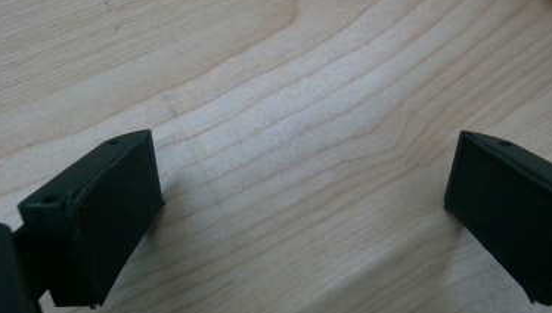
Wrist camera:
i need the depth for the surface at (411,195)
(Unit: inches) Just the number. 3.9
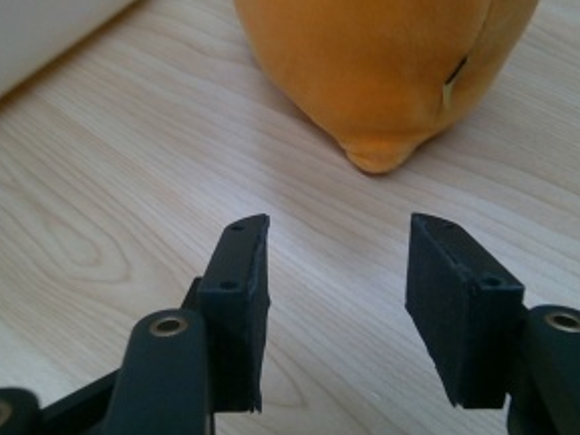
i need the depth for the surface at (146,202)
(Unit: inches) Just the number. 7.0
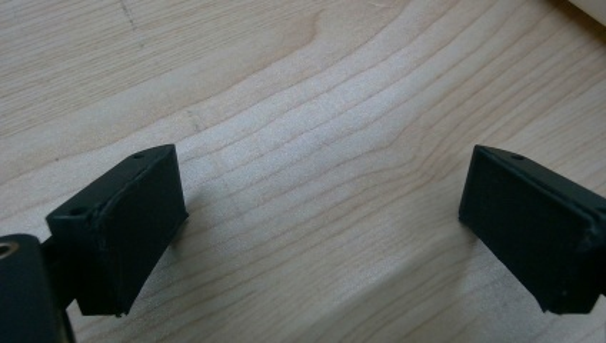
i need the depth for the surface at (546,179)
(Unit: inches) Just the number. 2.7
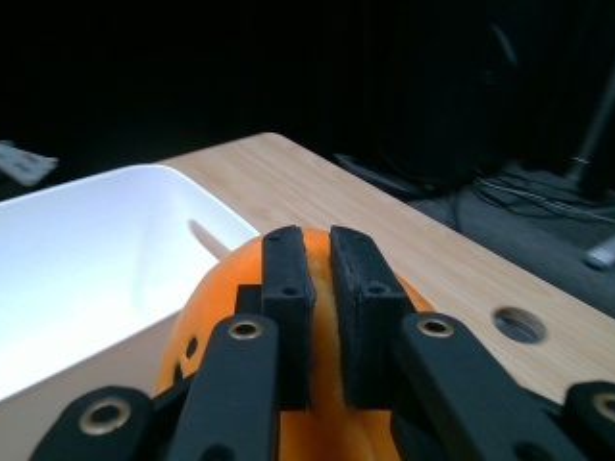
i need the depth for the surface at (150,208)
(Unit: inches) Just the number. 14.4
